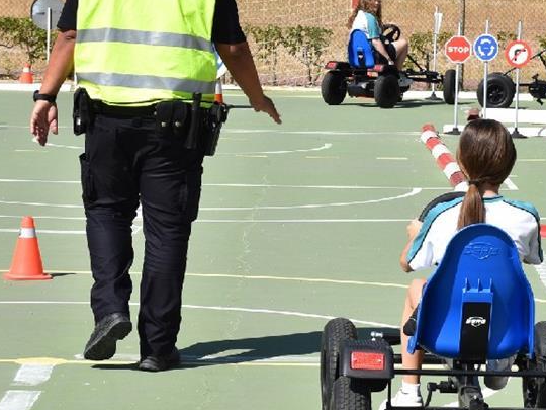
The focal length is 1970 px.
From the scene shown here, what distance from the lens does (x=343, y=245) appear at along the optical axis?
43.7 ft

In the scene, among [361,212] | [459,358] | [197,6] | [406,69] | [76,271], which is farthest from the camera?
[406,69]

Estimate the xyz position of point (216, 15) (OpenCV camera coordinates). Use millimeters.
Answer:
(-244, -821, 8570)

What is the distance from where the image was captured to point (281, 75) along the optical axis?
32.4 m

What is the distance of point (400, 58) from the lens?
87.5 ft

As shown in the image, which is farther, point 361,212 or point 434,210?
point 361,212

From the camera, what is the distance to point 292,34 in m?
31.8

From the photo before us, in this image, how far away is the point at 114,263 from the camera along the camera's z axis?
873cm

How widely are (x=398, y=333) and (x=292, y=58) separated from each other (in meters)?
25.8

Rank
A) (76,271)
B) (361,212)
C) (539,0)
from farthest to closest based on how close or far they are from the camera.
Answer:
(539,0) → (361,212) → (76,271)

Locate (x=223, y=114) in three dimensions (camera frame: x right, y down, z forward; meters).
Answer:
(-0.22, -0.40, 8.73)

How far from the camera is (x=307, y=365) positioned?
8.93 m

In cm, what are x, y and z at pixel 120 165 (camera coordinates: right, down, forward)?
(-67, -17, 868)

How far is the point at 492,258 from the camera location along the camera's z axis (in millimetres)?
6458

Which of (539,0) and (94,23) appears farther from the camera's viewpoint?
(539,0)

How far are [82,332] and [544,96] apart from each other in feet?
57.0

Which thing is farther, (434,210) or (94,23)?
(94,23)

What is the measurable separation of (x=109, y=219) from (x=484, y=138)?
2.50m

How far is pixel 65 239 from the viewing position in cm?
1349

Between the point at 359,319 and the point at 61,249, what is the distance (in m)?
3.34

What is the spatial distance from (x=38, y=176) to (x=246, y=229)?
396 centimetres

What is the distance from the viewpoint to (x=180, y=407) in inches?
316

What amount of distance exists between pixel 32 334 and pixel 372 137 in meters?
12.9
